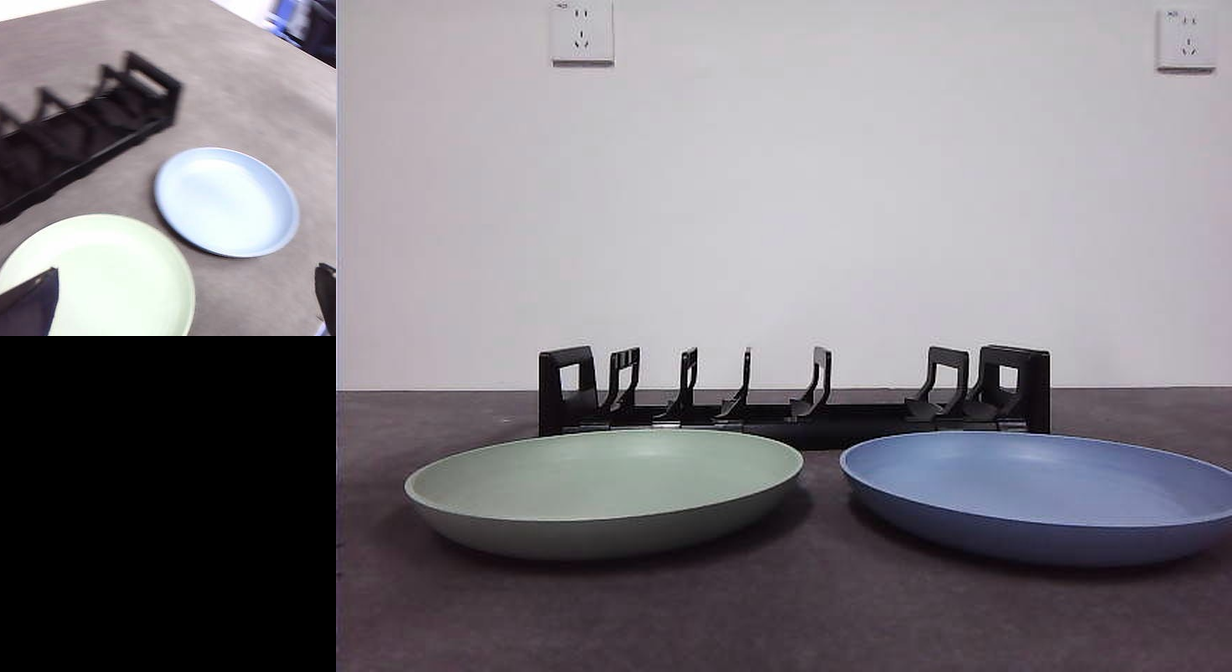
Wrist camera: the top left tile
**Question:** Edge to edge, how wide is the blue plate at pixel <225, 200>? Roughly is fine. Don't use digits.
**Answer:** eight inches

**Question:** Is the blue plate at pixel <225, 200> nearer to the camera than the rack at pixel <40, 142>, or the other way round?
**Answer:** the rack

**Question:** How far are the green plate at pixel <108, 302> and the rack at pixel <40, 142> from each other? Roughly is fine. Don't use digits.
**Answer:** eight inches

